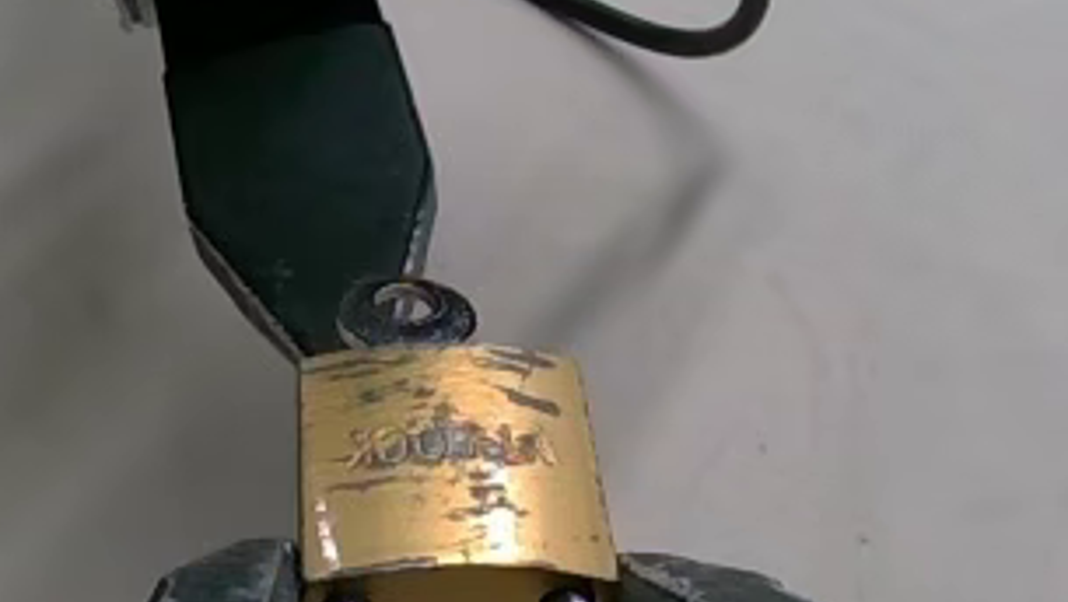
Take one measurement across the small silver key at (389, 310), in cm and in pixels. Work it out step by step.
Real size ≈ 1.4 cm
Edge pixels: (337, 313), (470, 307)
Size in the image = √((470 - 337)² + (313 - 307)²) = 133 px
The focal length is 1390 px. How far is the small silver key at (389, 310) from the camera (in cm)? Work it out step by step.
Depth = focal length × real size / size in the image = 1390 × 1.4 / 133 = 14.6 cm
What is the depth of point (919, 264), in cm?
28.9
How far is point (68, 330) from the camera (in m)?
0.230
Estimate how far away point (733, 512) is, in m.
0.235
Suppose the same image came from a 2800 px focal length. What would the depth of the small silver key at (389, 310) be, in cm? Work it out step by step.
Depth = focal length × real size / size in the image = 2800 × 1.4 / 133 = 29.5 cm
